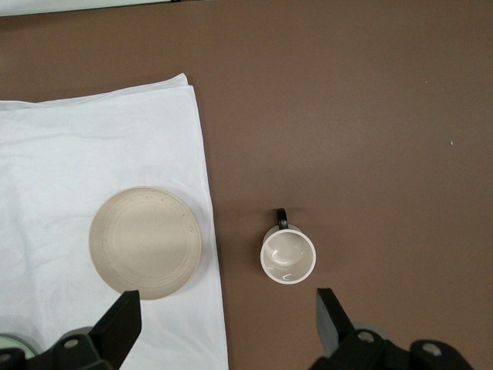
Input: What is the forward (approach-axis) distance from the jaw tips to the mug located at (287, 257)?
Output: 41.6 centimeters.
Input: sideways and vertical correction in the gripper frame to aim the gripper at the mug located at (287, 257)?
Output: 9.3 centimeters right and 13.0 centimeters down.
